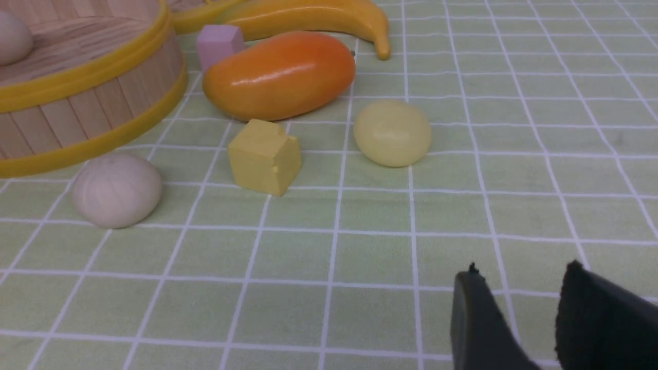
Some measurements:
Query: What's the distance from my viewpoint to pixel (281, 61)?
[A] 0.166 m
[B] 0.352 m
Result: B
Query: Please report the distance between the lens and pixel (371, 153).
[A] 0.327 m
[B] 0.579 m
[C] 0.185 m
Result: A
Query: Is pixel (548, 305) at less than 0.1 m from the camera?
[A] Yes
[B] No
Result: B
Query: How far away from the viewer does pixel (376, 308) sit?
[A] 0.251 m
[B] 0.140 m
Result: A
Query: From where this photo was taken, how far away is pixel (276, 290)?
[A] 1.036 m
[B] 0.521 m
[C] 0.132 m
[D] 0.262 m
Result: D
Query: Say the depth of pixel (250, 154).
[A] 0.299 m
[B] 0.185 m
Result: A
Query: Range to pixel (570, 165)?
[A] 0.329 m
[B] 0.611 m
Result: A
Query: Could you tell me how far apart pixel (371, 153) and pixel (548, 305) really are?
[A] 0.240 m
[B] 0.147 m
Result: B
